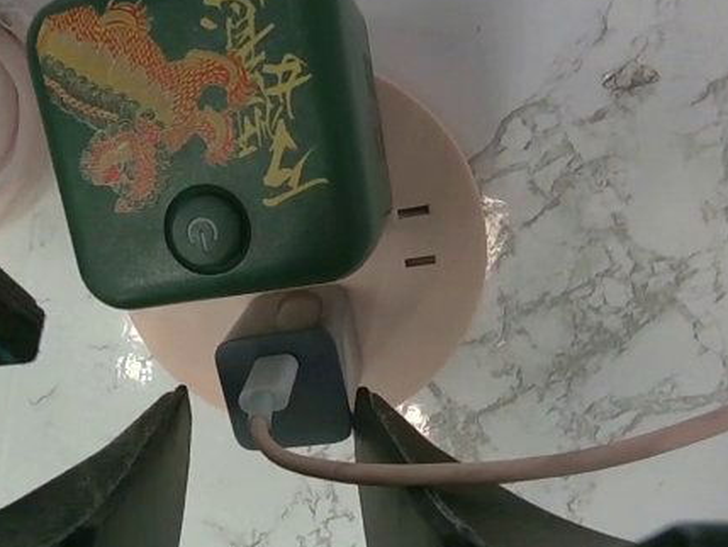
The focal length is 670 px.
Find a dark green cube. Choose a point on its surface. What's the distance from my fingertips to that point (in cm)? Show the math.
Where the fingertips would meet: pixel (270, 408), depth ≈ 14.9 cm
Dark green cube: pixel (207, 92), depth ≈ 11.0 cm
Ahead = object depth - fingertip depth = 11.0 - 14.9 = -3.9 cm
Right of the fingertips ≈ -1.0 cm
Down from the fingertips ≈ -5.8 cm
Total distance = √(ahead² + right² + down²) = √((-3.9)² + (-1.0)² + (-5.8)²) = 7.1 cm
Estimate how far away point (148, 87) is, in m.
0.112
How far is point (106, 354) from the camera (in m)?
0.227
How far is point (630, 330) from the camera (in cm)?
19.1
